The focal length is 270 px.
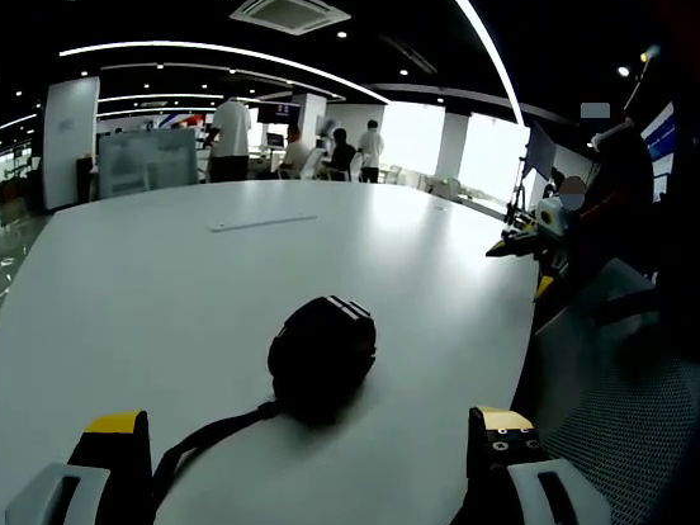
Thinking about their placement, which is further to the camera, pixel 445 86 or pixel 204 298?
pixel 445 86

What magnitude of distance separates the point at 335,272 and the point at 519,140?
20.756 feet

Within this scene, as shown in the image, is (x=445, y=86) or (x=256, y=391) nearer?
(x=256, y=391)

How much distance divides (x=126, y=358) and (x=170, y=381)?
5.9 centimetres

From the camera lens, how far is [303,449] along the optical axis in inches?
6.10

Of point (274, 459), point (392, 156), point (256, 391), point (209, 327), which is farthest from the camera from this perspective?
point (392, 156)

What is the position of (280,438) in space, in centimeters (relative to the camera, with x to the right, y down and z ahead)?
(-4.8, 12.7, 15.9)

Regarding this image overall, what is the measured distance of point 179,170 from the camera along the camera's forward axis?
1.041 meters

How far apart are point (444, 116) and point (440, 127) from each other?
334 millimetres

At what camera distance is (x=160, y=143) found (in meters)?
0.958

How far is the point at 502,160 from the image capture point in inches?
196.05

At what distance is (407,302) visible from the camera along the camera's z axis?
0.362 meters

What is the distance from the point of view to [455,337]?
307mm

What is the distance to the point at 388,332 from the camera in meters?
0.294

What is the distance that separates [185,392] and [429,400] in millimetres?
213

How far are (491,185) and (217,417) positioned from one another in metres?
6.365

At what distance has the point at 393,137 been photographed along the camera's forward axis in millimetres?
6561

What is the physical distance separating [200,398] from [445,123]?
22.995ft

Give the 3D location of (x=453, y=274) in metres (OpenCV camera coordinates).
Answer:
(0.195, 0.020, 0.479)

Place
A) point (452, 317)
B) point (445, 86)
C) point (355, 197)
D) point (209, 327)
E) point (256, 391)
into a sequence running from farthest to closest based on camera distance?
point (445, 86)
point (355, 197)
point (452, 317)
point (209, 327)
point (256, 391)

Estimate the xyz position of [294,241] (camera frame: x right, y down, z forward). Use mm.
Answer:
(-101, -39, 484)

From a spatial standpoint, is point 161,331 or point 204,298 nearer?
point 161,331

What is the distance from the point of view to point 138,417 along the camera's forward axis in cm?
7.0
